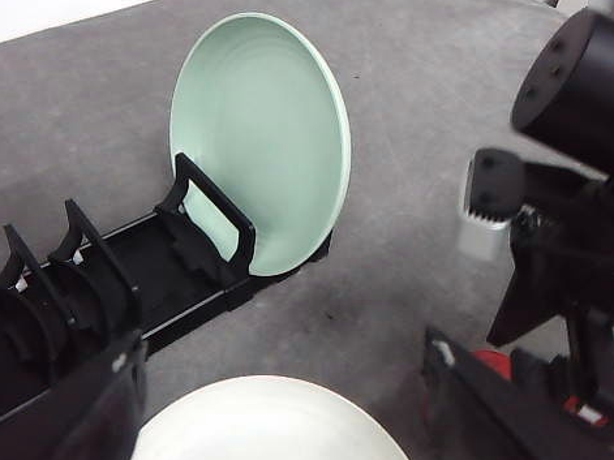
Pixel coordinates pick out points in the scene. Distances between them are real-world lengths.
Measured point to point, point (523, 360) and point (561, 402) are 4.5 centimeters apart.
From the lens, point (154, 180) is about 56.4 centimeters away.
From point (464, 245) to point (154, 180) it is 34.4 centimeters.
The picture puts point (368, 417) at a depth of 40.2 centimeters.
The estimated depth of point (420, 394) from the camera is 44.8 centimeters.
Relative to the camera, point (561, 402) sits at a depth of 32.4 centimeters.
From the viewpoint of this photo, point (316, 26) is 78.7 centimeters away.
